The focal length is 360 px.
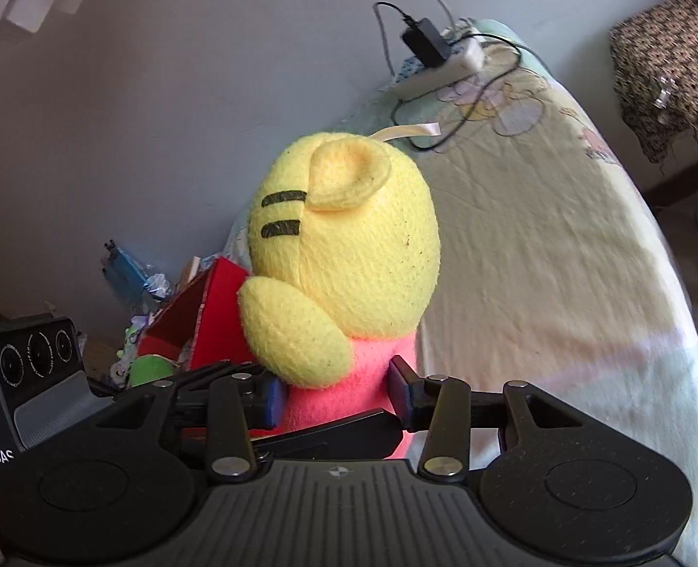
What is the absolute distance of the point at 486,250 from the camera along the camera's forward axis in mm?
294

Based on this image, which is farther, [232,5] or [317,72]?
[317,72]

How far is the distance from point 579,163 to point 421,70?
318mm

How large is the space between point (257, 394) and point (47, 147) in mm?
1108

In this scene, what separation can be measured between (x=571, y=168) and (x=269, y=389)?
291mm

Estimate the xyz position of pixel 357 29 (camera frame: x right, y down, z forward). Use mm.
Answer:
(18, -451, 534)

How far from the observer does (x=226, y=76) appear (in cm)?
61.0

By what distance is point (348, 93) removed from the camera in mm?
644

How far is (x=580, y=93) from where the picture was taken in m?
0.56

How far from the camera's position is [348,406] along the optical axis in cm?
11.9

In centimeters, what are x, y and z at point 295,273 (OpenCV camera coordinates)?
(-1.7, -0.3, 11.5)

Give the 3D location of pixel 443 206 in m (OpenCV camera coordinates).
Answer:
(0.097, -0.078, 0.359)

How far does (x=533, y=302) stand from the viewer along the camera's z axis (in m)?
0.24

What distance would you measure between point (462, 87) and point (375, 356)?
449mm

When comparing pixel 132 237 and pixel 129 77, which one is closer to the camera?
pixel 129 77

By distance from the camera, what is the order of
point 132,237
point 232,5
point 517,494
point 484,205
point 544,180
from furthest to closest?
point 132,237
point 232,5
point 484,205
point 544,180
point 517,494

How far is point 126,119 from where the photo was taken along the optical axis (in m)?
0.68

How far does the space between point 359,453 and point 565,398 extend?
6.10 inches

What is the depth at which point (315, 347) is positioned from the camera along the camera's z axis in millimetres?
110

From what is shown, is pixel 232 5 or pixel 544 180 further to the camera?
pixel 232 5

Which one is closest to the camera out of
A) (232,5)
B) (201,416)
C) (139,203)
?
(201,416)

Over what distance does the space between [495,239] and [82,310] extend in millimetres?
1925

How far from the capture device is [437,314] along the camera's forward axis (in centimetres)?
30.3
